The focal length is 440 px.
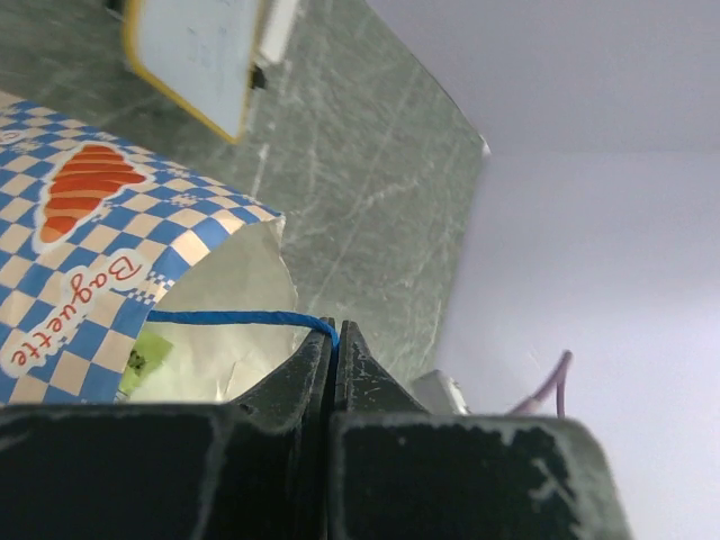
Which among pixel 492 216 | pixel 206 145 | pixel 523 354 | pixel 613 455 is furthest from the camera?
pixel 492 216

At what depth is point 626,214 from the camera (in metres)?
0.882

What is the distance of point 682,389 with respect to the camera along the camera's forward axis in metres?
0.776

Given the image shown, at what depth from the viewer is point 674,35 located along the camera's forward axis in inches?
22.86

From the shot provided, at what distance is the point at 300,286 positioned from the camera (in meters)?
0.646

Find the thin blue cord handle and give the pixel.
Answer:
(225, 317)

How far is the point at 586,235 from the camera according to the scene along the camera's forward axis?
919 mm

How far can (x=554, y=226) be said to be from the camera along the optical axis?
962 millimetres

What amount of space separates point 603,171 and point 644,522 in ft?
2.214

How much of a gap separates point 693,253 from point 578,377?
0.311m

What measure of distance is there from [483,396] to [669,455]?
350 mm

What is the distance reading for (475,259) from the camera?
41.64 inches

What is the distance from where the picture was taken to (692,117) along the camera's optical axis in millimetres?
739

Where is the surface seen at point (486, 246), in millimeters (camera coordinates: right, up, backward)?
(303, 62, -1048)

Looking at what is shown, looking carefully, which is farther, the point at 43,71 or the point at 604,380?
the point at 604,380

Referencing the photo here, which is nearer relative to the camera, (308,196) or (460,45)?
(308,196)

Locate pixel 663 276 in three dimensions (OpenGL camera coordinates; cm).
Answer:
(57.5, -0.6, -82.4)

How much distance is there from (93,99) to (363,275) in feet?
1.529
